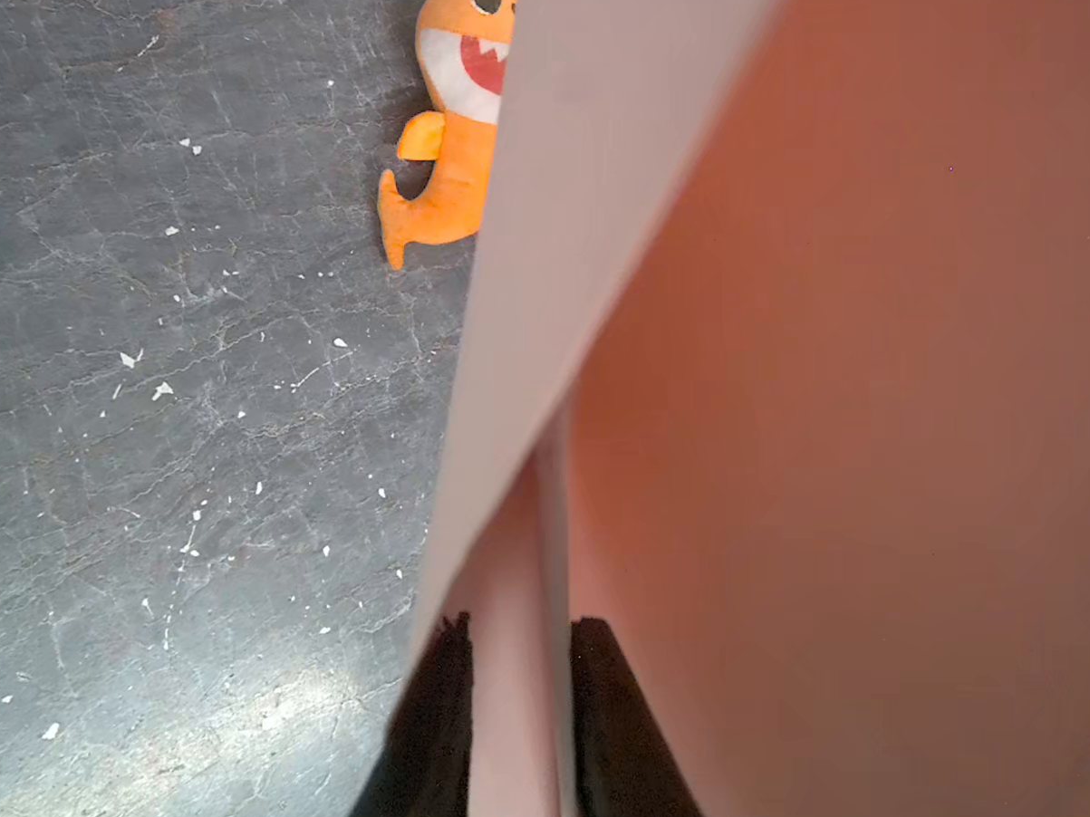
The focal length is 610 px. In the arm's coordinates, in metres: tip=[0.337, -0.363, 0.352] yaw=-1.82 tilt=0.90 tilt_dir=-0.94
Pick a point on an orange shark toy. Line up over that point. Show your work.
Orange shark toy: pixel (459, 33)
Going straight down, the gripper lands at: (156, 501)
Gap right in the image: about 0.149 m
Gap up in the image: about 0.298 m
Image right, in the arm's axes = (cos(yaw), sin(yaw)) = (cos(-1.82), sin(-1.82)) = (-0.247, -0.969)
Image up, in the arm's axes = (-sin(yaw), cos(yaw)) = (0.969, -0.247)
Move = gap right * image right + gap up * image up = 0.149 * (-0.247, -0.969) + 0.298 * (0.969, -0.247) = (0.252, -0.218) m
New position = tip + move = (0.337, -0.363) + (0.252, -0.218) = (0.589, -0.581) m
Distance to move = sqrt(0.252^2 + (-0.218)^2) = 0.333 m
Lined up before the move (within 0.02 m)? 0.333 >= 0.02, so no
